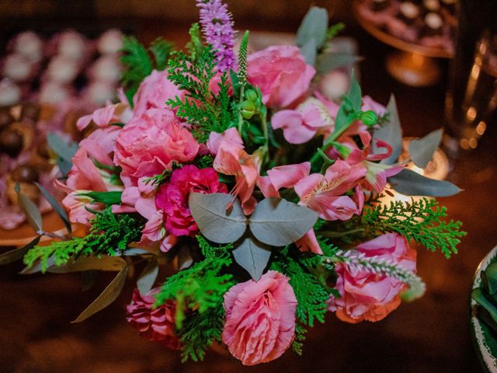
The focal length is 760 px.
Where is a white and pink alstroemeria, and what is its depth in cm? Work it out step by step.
Pixel: (333, 191)
Edge pixels: (300, 200), (365, 175)
Span in the image = √((365 − 300)² + (200 − 175)²) = 70 px
Actual span ≈ 5.0 cm
Distance from the camera = focal length × actual span / span in the image = 760 × 5.0 / 70 = 54.3 cm
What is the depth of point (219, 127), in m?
0.572
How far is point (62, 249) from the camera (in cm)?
53.2
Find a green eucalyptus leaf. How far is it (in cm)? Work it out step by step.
Pixel: (90, 264)
Edge pixels: (46, 270), (125, 261)
Span in the image = √((125 − 46)² + (270 − 261)²) = 80 px
Actual span ≈ 6.2 cm
Distance from the camera = focal length × actual span / span in the image = 760 × 6.2 / 80 = 58.9 cm
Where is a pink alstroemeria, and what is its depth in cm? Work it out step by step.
Pixel: (82, 185)
Edge pixels: (79, 222), (85, 149)
Span in the image = √((85 − 79)² + (222 − 149)²) = 73 px
Actual span ≈ 5.6 cm
Distance from the camera = focal length × actual span / span in the image = 760 × 5.6 / 73 = 58.3 cm
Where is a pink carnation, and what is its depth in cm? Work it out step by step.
Pixel: (259, 318)
Edge pixels: (246, 364), (273, 270)
Span in the image = √((273 − 246)² + (364 − 270)²) = 98 px
Actual span ≈ 6.9 cm
Distance from the camera = focal length × actual span / span in the image = 760 × 6.9 / 98 = 53.5 cm
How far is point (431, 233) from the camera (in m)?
0.558
